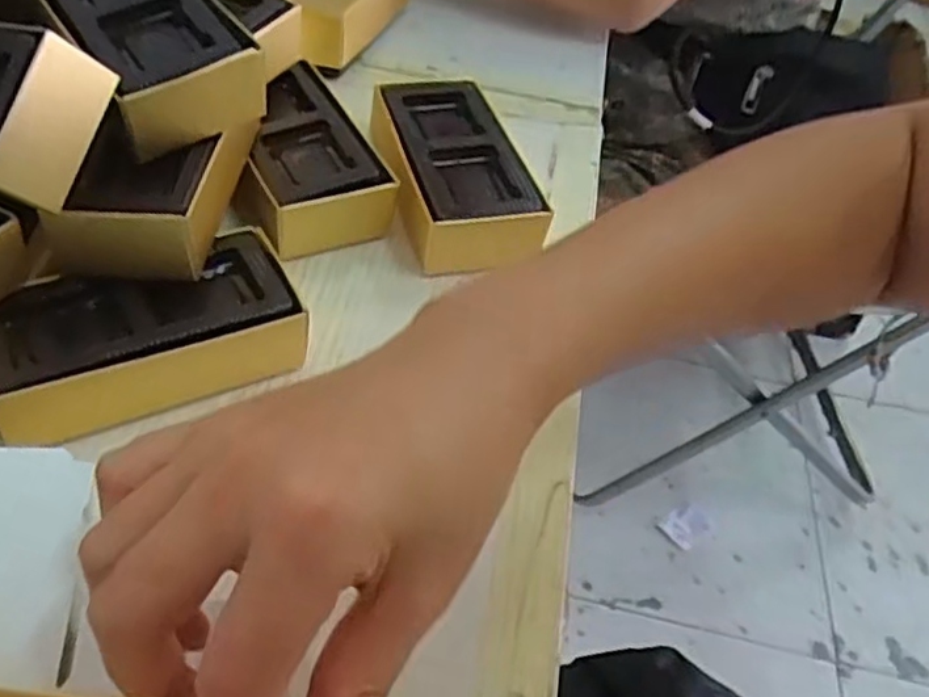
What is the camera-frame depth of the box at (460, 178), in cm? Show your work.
Edge pixels: (424, 82), (495, 268)
Real size across the line of sight ≈ 9.6 cm
Size in the image = √((495 − 424)² + (268 − 82)²) = 199 px
Focal length ≈ 860 px
Distance = focal length × real size / size in the image = 860 × 9.6 / 199 = 41.5 cm
